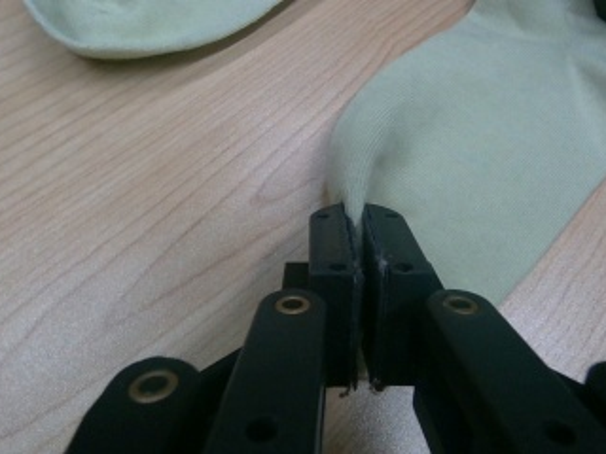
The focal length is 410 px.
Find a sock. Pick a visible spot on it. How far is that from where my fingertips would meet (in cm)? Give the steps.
Where the fingertips would meet: at (349, 254), depth ≈ 11.4 cm
Sock: at (489, 127), depth ≈ 12.7 cm
Ahead = object depth − fingertip depth = 12.7 − 11.4 = 1.3 cm
Right of the fingertips ≈ 4.5 cm
Down from the fingertips ≈ -3.9 cm
Distance = √(ahead² + right² + down²) = √(1.3² + 4.5² + (-3.9)²) = 6.1 cm
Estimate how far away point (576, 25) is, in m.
0.160
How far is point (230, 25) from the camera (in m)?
0.147
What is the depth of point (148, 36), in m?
0.140
